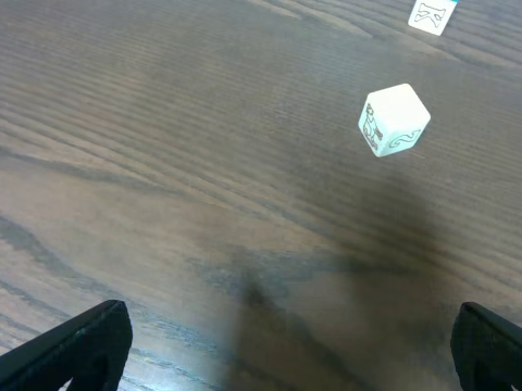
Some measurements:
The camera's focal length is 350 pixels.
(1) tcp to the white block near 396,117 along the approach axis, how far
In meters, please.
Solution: Estimated 0.136 meters.
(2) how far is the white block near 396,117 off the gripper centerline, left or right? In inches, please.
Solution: 2.5 inches to the right, more or less.
